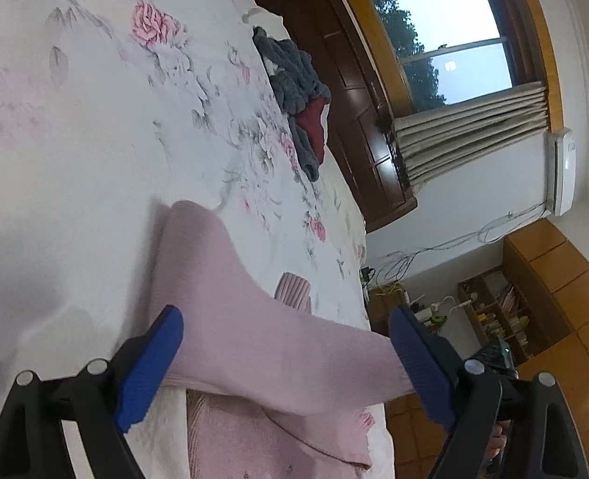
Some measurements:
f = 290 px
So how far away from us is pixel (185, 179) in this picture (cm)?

26.6 centimeters

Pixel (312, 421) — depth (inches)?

13.5 inches

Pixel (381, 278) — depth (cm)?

247.6 centimeters

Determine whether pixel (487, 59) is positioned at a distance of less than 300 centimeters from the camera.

Yes

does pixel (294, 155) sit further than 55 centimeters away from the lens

Yes

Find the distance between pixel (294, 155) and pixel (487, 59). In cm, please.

190.9 centimeters

